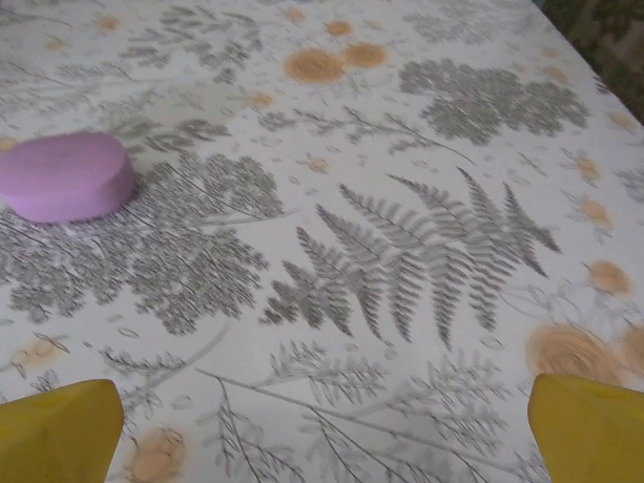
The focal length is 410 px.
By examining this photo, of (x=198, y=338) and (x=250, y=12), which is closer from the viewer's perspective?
(x=198, y=338)

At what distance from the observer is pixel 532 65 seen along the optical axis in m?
0.308

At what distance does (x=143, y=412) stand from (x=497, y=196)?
205mm

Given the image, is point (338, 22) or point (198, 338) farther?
point (338, 22)

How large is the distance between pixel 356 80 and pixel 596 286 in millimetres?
191

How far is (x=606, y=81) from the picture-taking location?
14.22 inches

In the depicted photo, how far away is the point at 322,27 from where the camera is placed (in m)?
0.317

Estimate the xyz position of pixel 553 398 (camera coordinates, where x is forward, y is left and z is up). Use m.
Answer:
(0.085, -0.049, -0.033)

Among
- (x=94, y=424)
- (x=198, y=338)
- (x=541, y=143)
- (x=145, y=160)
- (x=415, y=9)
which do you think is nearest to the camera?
(x=94, y=424)

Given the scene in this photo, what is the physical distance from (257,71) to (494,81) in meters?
0.168

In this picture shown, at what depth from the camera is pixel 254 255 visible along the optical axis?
0.198 metres

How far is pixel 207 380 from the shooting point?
164mm

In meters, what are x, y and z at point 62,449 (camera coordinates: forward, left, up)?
(0.074, 0.048, -0.038)

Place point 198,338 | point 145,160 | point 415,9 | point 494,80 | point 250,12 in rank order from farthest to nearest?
point 415,9
point 250,12
point 494,80
point 145,160
point 198,338

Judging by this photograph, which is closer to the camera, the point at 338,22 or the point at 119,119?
the point at 119,119

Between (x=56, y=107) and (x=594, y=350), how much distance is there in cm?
31.9

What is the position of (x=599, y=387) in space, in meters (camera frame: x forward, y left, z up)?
(0.082, -0.056, -0.030)

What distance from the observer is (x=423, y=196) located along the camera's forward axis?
0.745 ft

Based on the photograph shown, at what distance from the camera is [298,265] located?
0.197 meters

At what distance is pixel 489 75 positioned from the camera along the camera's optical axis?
0.974 feet

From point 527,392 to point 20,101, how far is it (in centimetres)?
31.8

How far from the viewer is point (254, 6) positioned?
32.6 centimetres

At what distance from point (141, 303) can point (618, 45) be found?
0.427 metres
